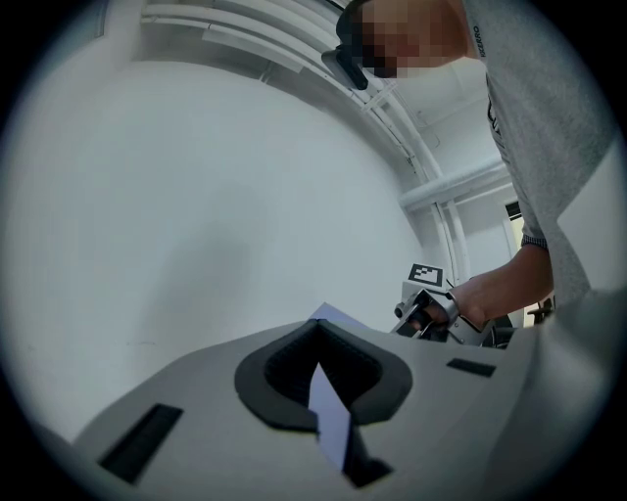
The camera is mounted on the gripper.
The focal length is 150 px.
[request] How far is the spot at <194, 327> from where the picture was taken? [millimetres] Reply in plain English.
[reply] The distance from the camera to the spot at <194, 327> is 313 mm.
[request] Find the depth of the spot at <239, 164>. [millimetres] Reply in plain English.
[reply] The spot at <239, 164> has a depth from the camera of 517 mm.
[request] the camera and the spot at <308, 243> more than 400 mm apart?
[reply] yes
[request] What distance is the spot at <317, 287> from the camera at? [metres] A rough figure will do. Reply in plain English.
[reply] Along the camera's viewing axis, the spot at <317, 287> is 0.60 m out.
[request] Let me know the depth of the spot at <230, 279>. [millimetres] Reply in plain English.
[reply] Along the camera's viewing axis, the spot at <230, 279> is 414 mm out.
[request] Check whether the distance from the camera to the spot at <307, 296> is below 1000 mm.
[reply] yes
